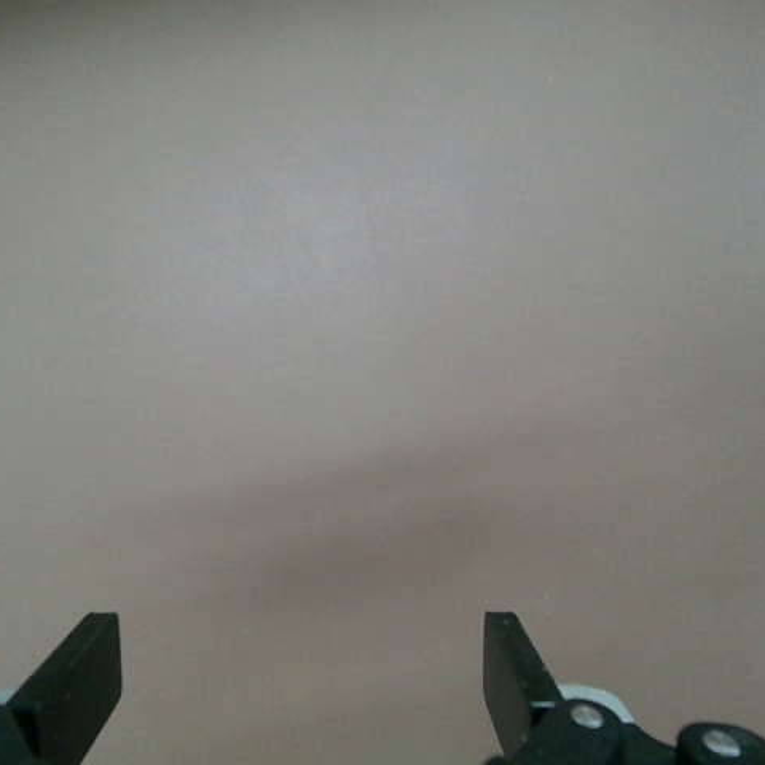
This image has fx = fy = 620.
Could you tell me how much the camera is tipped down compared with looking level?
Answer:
~84 degrees
